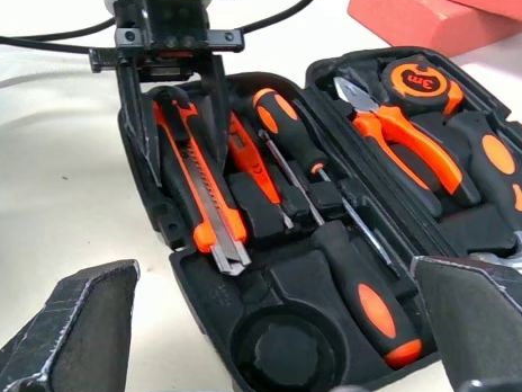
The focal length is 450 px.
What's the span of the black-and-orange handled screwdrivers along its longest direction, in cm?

8.9 cm

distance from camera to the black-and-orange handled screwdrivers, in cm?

23.9 cm

